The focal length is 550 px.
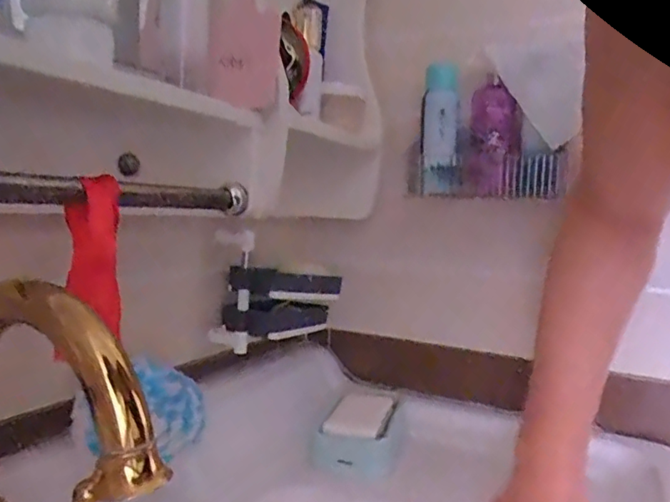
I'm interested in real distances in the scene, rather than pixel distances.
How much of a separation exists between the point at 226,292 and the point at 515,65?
0.413m

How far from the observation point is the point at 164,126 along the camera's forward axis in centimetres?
46.4

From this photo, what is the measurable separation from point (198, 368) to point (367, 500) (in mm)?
228

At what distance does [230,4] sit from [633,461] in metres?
0.569

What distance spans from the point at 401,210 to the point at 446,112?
0.501 ft

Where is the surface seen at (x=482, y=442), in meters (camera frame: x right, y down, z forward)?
(0.160, 0.207, 0.596)

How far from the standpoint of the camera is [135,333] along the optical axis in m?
0.549

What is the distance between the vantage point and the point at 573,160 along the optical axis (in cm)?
58.0

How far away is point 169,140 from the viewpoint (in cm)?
47.5

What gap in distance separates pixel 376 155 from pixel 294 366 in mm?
288

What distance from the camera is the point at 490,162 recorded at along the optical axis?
620mm

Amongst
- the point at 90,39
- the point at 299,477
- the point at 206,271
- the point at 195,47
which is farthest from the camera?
the point at 206,271

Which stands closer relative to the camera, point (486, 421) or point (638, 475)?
point (638, 475)

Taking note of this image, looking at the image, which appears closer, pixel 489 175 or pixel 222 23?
pixel 222 23

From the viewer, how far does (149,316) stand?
0.557m

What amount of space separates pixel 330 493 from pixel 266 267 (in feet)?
0.822

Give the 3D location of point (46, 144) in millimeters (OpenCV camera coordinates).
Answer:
(-194, -72, 370)

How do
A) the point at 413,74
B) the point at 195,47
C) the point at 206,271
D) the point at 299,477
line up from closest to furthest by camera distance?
the point at 195,47 < the point at 299,477 < the point at 206,271 < the point at 413,74

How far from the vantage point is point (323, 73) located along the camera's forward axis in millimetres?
615

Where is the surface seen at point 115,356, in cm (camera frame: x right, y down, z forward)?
(-12.0, 5.8, 30.1)

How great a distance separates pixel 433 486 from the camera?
0.543 m

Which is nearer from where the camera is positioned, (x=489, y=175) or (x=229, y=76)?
(x=229, y=76)

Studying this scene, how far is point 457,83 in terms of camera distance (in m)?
0.639
